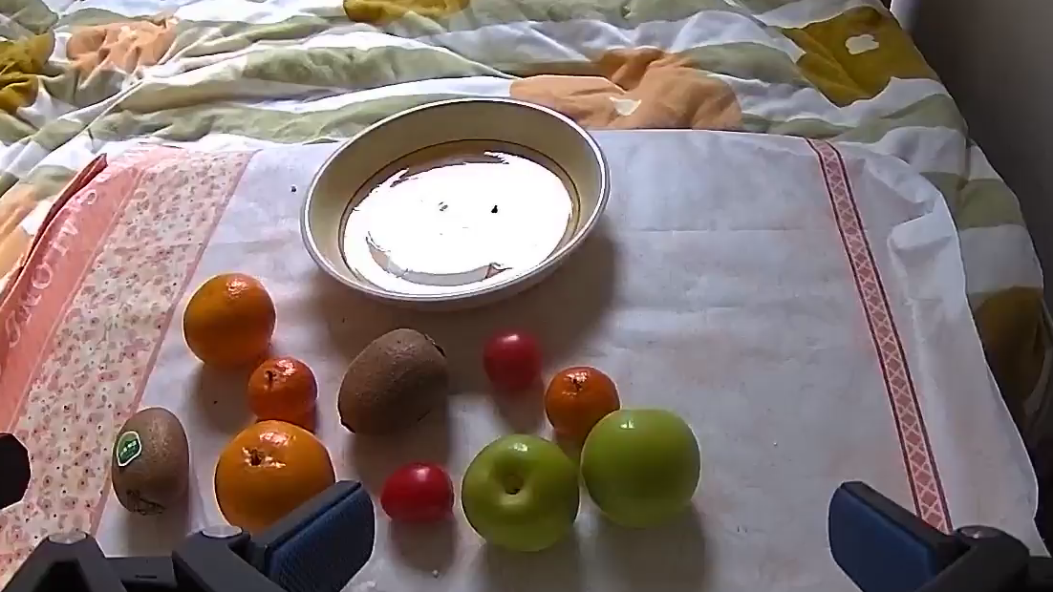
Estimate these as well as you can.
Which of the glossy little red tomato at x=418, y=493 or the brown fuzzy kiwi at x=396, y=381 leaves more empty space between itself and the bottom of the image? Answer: the brown fuzzy kiwi
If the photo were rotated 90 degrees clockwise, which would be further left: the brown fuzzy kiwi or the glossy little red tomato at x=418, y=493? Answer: the glossy little red tomato
